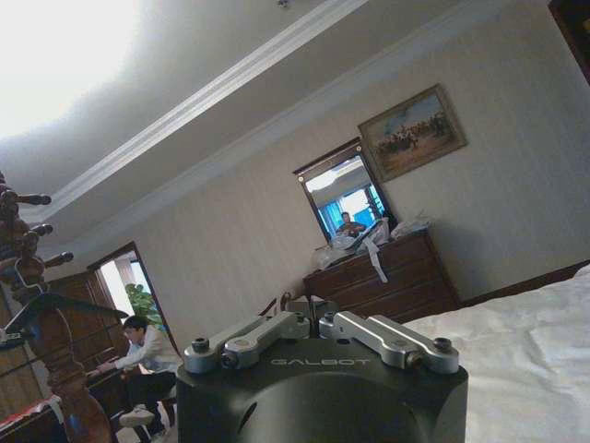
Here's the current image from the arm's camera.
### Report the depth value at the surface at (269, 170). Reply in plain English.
That's 3.93 m.

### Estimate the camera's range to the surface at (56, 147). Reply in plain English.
Looks like 2.82 m.

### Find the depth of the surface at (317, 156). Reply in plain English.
Depth: 3.73 m.

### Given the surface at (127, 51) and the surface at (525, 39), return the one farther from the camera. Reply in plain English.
I think the surface at (525, 39).

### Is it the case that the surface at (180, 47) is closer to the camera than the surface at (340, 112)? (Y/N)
Y.

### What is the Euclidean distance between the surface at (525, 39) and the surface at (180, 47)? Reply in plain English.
Around 2.82 m.

